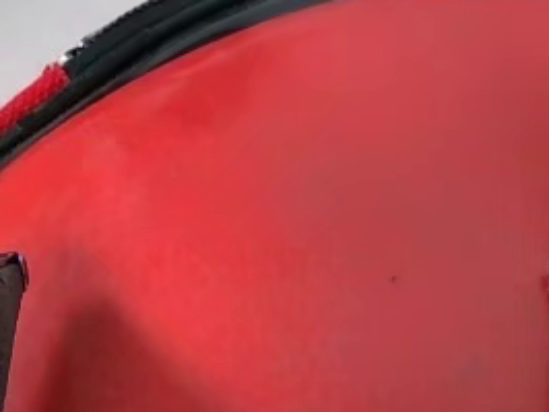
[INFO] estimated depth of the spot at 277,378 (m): 0.103
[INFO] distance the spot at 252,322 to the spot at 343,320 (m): 0.012
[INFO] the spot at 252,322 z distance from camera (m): 0.107
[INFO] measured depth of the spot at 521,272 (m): 0.108
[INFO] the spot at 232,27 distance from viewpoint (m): 0.153
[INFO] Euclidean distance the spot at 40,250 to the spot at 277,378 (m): 0.040
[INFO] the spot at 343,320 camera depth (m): 0.107
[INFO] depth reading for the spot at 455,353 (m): 0.104
